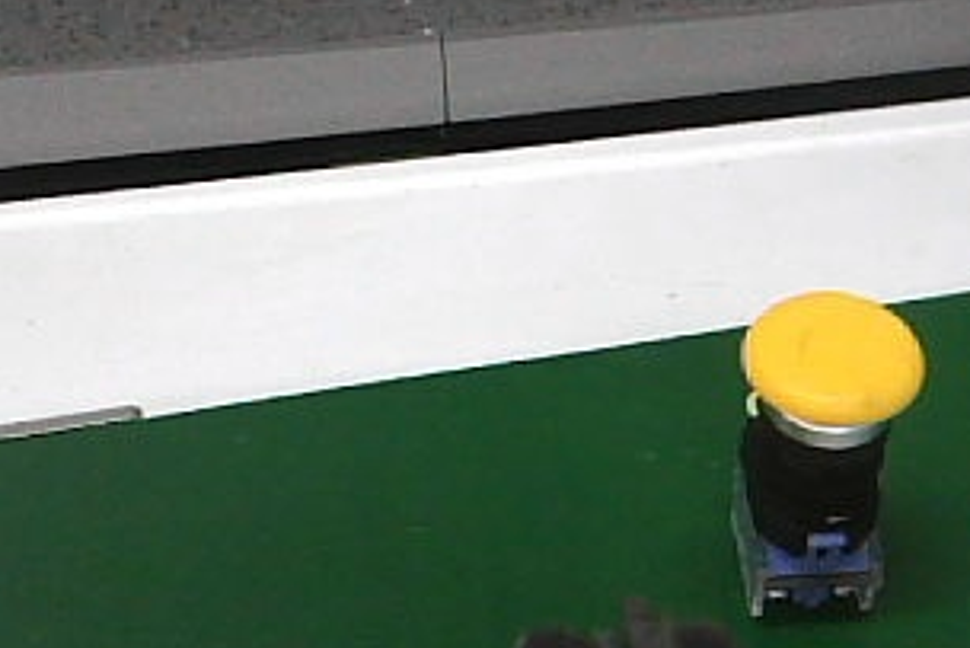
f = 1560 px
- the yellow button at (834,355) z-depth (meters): 0.316
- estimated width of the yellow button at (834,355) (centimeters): 3.6
